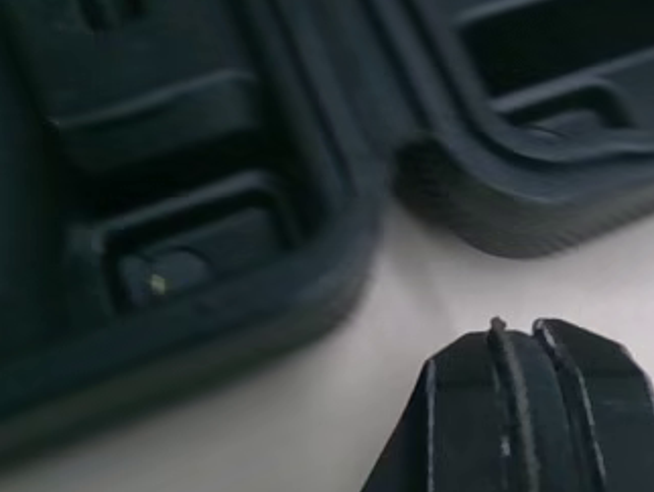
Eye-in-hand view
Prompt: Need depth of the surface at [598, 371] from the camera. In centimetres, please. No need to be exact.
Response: 7 cm

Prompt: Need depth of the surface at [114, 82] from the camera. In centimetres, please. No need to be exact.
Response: 12 cm

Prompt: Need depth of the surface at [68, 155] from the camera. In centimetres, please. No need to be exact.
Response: 12 cm

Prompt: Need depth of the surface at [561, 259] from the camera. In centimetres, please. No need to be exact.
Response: 12 cm

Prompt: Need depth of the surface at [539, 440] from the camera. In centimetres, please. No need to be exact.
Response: 7 cm

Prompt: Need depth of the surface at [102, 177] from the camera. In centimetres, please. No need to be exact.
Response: 12 cm

